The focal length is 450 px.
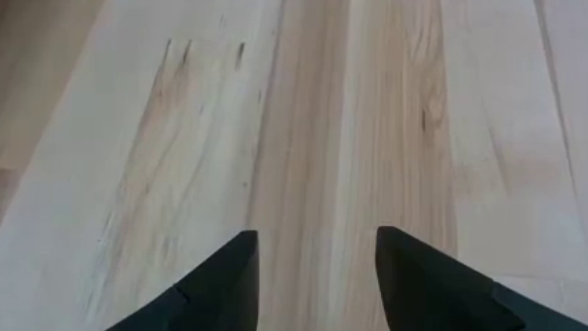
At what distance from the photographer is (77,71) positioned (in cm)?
21.3

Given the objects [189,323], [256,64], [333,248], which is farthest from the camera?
[256,64]

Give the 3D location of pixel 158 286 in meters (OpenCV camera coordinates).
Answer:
(-0.049, 0.043, 0.158)

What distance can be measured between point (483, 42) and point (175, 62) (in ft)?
0.47

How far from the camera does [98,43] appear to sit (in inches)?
8.72

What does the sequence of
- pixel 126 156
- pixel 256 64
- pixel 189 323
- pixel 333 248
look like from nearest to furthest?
pixel 189 323 < pixel 333 248 < pixel 126 156 < pixel 256 64

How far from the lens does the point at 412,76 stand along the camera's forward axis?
0.20 m

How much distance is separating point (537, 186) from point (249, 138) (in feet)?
0.37

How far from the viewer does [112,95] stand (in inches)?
8.02

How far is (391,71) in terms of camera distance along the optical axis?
0.668ft

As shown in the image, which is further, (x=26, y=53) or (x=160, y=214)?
(x=26, y=53)

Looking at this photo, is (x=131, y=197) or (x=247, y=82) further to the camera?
(x=247, y=82)

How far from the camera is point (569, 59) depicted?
20.2 centimetres

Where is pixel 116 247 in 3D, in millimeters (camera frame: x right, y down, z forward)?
(-67, 31, 166)

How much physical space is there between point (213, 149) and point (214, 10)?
0.09m

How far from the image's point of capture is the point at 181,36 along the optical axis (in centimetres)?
22.1

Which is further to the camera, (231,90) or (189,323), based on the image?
(231,90)

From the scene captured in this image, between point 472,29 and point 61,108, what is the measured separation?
0.641 ft

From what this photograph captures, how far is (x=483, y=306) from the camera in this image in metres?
0.07

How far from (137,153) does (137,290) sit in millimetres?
59

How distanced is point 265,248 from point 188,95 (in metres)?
0.08

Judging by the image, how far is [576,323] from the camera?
63 millimetres

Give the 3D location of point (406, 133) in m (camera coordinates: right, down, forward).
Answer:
(0.046, -0.013, 0.186)
